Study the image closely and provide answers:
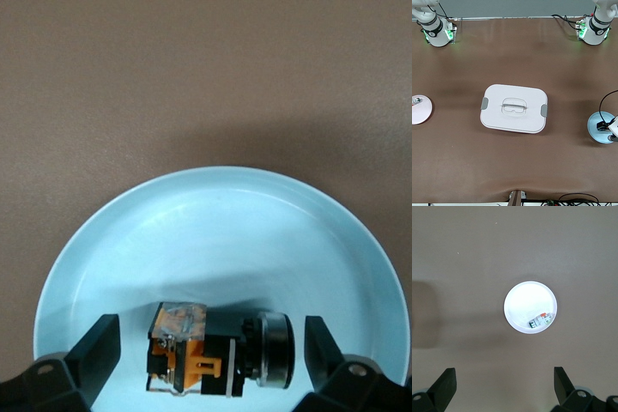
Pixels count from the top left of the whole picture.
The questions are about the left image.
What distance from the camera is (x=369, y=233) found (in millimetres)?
154

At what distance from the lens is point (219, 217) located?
16.8 cm

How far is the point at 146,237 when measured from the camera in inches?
6.68

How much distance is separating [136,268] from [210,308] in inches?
1.77

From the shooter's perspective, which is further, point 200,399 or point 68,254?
point 200,399

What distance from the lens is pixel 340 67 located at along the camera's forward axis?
0.164m

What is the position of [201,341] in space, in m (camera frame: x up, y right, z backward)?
(-0.062, -0.002, -0.151)

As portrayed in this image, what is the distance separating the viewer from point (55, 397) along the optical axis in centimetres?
8.9

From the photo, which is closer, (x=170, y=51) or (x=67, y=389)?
(x=67, y=389)

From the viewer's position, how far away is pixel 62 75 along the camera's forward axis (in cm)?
17.0

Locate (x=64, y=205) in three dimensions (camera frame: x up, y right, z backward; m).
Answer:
(0.000, -0.073, -0.178)

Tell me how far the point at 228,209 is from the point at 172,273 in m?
0.045

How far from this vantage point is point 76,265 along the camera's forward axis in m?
0.167

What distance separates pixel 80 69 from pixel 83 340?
0.126 metres

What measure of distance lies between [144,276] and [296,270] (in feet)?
0.259

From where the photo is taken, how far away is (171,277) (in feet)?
0.574
